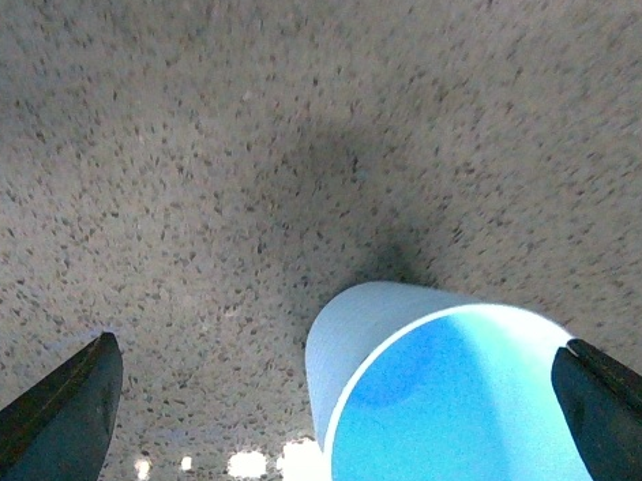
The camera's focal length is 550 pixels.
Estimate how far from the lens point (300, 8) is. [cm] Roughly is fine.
~20 centimetres

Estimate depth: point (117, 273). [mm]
~196 millimetres

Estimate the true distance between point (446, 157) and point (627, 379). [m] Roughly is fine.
~0.14 metres

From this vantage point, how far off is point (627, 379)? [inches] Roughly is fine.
~4 inches

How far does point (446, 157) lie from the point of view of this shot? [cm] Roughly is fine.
~22 centimetres

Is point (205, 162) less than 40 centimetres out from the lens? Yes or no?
yes

